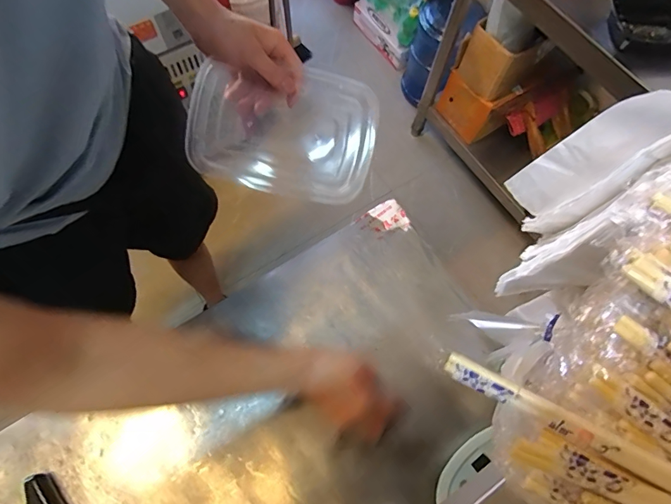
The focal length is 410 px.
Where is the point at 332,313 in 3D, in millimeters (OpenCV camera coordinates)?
(-5, 88, 582)

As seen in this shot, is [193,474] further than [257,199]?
No

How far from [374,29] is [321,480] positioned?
1.69 m

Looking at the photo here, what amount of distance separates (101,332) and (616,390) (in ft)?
1.18

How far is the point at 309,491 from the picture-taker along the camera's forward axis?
494 millimetres

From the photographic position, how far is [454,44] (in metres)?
1.21

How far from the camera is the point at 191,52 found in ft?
3.38

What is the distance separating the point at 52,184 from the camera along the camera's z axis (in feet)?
1.30

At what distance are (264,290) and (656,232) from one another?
49.6cm

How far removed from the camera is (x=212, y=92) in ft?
1.54

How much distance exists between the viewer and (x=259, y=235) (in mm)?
1379

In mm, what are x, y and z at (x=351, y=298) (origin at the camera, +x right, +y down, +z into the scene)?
(22, 67, 593)

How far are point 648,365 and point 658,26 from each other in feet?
3.01

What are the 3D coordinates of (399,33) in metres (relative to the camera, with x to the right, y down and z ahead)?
(0.236, -0.809, 1.518)

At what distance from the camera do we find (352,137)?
481 mm

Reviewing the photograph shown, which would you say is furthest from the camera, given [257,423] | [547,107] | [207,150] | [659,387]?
[547,107]

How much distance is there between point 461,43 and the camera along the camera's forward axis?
118.1cm

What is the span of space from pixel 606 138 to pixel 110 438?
2.026ft

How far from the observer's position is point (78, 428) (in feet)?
1.70

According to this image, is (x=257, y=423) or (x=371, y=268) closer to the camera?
(x=257, y=423)

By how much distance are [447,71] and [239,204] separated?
79.4cm

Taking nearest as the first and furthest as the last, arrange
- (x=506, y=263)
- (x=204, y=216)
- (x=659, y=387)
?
1. (x=659, y=387)
2. (x=204, y=216)
3. (x=506, y=263)
